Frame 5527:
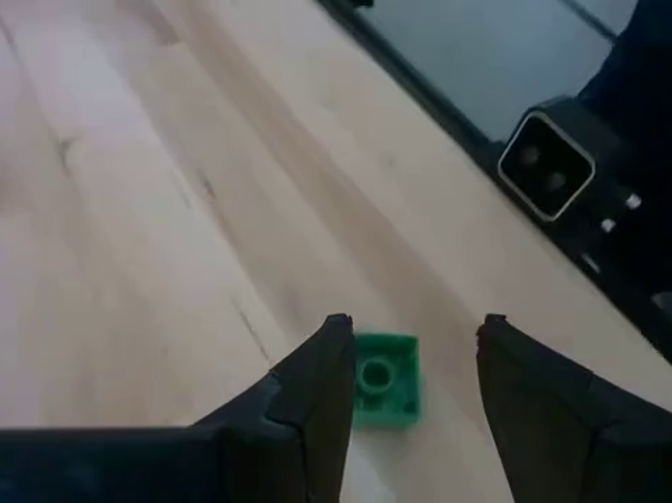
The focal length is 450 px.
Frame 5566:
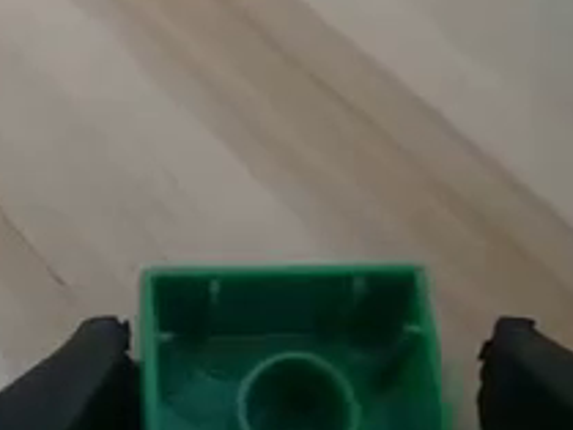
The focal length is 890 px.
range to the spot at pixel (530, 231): 13.4 centimetres
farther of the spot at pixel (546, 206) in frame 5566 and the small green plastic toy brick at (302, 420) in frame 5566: The spot at pixel (546, 206) in frame 5566
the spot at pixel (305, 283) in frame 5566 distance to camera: 9.9 centimetres
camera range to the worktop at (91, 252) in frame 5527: 21.2 centimetres
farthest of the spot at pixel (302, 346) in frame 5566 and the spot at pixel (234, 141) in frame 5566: The spot at pixel (234, 141) in frame 5566
